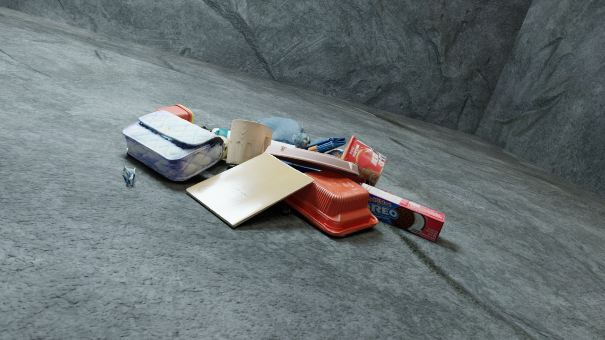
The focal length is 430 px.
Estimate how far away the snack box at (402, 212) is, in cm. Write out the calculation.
Endpoints: (360, 183), (444, 217)
True size ≈ 21.1 cm
Size in pixels = sqrt((444 - 360)^2 + (217 - 183)^2) = 91 px
Distance from the camera = focal length * true size / size in pixels = 430 * 21.1 / 91 = 99.7 cm
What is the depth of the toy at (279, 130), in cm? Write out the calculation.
Endpoints: (255, 121), (309, 137)
True size ≈ 17.0 cm
Size in pixels = sqrt((309 - 255)^2 + (137 - 121)^2) = 56 px
Distance from the camera = focal length * true size / size in pixels = 430 * 17.0 / 56 = 130.5 cm
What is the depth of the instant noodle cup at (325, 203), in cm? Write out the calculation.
Endpoints: (303, 173), (374, 226)
True size ≈ 18.7 cm
Size in pixels = sqrt((374 - 303)^2 + (226 - 173)^2) = 89 px
Distance from the camera = focal length * true size / size in pixels = 430 * 18.7 / 89 = 90.3 cm
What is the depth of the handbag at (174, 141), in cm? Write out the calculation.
Endpoints: (128, 125), (211, 167)
True size ≈ 19.5 cm
Size in pixels = sqrt((211 - 128)^2 + (167 - 125)^2) = 93 px
Distance from the camera = focal length * true size / size in pixels = 430 * 19.5 / 93 = 90.2 cm
